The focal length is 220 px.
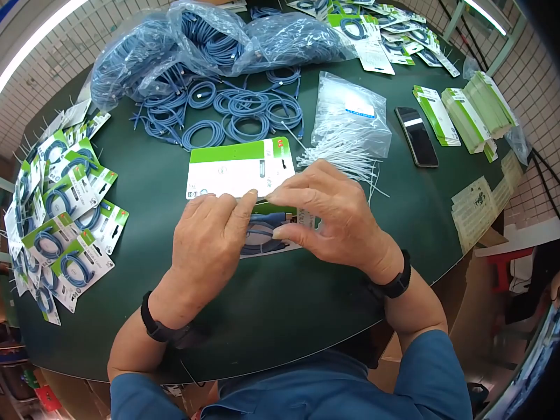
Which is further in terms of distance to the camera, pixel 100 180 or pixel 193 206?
pixel 100 180

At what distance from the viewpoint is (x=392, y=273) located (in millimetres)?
237

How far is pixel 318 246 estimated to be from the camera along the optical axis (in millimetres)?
226

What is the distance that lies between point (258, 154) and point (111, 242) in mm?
345

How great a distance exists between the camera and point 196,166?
358mm

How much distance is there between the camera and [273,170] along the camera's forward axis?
35.6 cm

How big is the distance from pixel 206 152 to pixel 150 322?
0.964ft

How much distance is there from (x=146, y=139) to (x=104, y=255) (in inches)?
11.39

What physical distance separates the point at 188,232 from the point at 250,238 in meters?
0.107

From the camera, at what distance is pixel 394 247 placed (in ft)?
0.828

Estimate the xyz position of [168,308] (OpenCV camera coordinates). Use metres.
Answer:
(-0.129, 0.118, 0.210)

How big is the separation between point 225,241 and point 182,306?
0.324 feet

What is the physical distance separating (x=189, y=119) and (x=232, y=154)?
0.168m

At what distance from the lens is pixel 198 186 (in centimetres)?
34.6

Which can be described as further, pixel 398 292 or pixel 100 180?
pixel 100 180

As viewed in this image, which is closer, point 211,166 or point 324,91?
point 211,166

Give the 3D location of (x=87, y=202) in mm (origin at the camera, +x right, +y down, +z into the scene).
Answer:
(-399, -15, 316)

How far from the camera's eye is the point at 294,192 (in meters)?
0.209

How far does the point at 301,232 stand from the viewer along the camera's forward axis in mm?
227

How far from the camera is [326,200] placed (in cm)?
20.1

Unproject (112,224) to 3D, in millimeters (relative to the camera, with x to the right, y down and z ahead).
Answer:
(-342, 31, 343)
